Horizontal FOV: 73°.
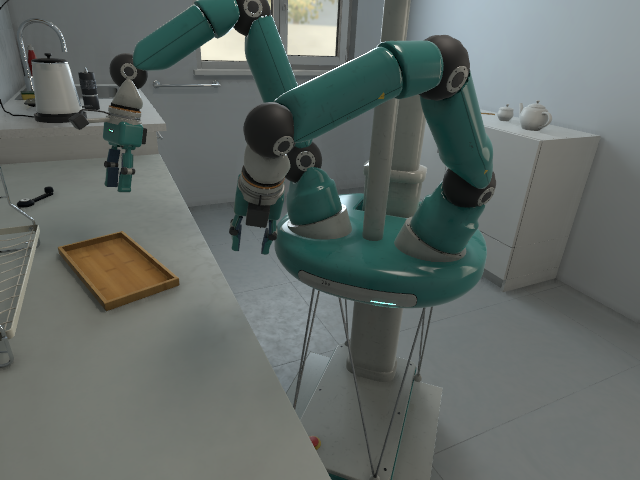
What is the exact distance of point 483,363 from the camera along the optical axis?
73.96 inches

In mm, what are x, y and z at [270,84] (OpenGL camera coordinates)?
(-109, 343, -953)

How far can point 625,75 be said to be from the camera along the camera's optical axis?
2086 millimetres

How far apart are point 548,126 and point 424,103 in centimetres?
206.0

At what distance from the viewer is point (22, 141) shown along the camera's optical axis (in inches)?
61.13

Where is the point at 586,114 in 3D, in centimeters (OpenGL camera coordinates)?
(140.6, 66.2, -228.3)

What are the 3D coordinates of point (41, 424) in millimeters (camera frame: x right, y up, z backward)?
(-351, -233, -545)

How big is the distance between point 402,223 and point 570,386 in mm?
1211

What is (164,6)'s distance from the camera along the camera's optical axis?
2.77 metres

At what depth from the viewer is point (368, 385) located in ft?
4.69

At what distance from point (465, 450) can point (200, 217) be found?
2374 mm

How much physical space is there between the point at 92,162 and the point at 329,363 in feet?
3.69

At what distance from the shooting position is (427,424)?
4.514 ft

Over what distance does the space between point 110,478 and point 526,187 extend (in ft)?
7.09

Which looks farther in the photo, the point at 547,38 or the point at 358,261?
the point at 547,38

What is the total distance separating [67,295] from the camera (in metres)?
0.81

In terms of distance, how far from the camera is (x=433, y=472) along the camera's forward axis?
139.5 cm

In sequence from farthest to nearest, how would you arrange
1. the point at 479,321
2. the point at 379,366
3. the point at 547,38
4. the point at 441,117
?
the point at 547,38 → the point at 479,321 → the point at 379,366 → the point at 441,117

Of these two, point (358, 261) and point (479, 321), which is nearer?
point (358, 261)

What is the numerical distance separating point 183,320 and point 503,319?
1864 millimetres

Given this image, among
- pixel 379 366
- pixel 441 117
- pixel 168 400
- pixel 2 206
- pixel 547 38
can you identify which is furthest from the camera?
pixel 547 38

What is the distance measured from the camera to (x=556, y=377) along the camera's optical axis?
1.82 metres

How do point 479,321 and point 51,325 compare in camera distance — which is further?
point 479,321
